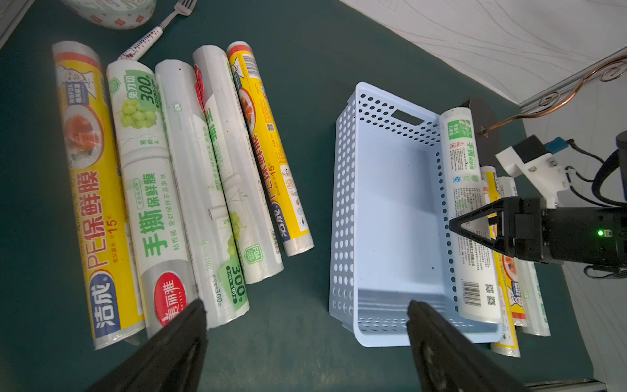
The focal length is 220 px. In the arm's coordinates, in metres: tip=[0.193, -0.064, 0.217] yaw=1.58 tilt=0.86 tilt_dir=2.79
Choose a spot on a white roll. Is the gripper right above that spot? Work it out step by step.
White roll: at (220, 286)
Where the gripper would land: (249, 285)
Offset right in the image: about -0.035 m
Offset up in the image: about 0.002 m
Image right, in the arm's axes = (cos(yaw), sin(yaw)) = (cos(1.58), sin(1.58)) = (-0.009, 1.000)
Image up, in the arm's axes = (-sin(yaw), cos(yaw)) = (-1.000, -0.009)
Move = offset right * image right + offset up * image up = -0.035 * (-0.009, 1.000) + 0.002 * (-1.000, -0.009) = (-0.002, -0.035) m
Goal = tip + move = (0.193, -0.064) + (-0.002, -0.035) = (0.191, -0.099) m
Distance to move = sqrt((-0.002)^2 + (-0.035)^2) = 0.035 m
Lined up (within 0.02 m)? 0.035 >= 0.02, so no
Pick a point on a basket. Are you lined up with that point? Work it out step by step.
Basket: at (393, 264)
Where the gripper would land: (249, 285)
Offset right in the image: about 0.233 m
Offset up in the image: about 0.024 m
Image right, in the arm's axes = (cos(yaw), sin(yaw)) = (cos(1.58), sin(1.58)) = (-0.009, 1.000)
Image up, in the arm's axes = (-sin(yaw), cos(yaw)) = (-1.000, -0.009)
Move = offset right * image right + offset up * image up = 0.233 * (-0.009, 1.000) + 0.024 * (-1.000, -0.009) = (-0.026, 0.233) m
Goal = tip + move = (0.193, -0.064) + (-0.026, 0.233) = (0.167, 0.169) m
Distance to move = sqrt((-0.026)^2 + 0.233^2) = 0.234 m
Lined up (within 0.02 m)? 0.234 >= 0.02, so no
